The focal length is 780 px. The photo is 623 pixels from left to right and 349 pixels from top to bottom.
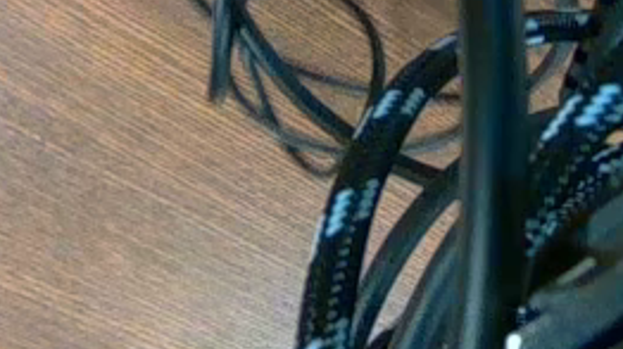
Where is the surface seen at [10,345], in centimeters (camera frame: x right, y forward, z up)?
(-11.6, 30.9, -6.7)

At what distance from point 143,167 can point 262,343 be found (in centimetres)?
8.5

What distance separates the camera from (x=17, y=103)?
0.938 feet

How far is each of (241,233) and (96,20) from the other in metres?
0.093

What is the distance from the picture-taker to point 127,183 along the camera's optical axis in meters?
0.295

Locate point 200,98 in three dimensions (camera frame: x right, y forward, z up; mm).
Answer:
(-39, 288, 27)

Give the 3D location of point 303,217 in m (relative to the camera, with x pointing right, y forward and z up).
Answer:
(-0.003, 0.302, -0.017)

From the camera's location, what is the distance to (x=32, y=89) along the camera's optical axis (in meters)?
0.285

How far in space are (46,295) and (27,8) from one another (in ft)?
0.352

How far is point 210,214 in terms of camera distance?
300 mm

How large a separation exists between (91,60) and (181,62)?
0.102ft

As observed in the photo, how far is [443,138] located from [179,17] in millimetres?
106

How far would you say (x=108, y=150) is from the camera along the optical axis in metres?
0.292

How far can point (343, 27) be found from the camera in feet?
0.931

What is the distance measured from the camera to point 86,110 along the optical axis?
0.288m

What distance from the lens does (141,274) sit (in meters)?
0.305

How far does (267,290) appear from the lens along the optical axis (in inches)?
12.16
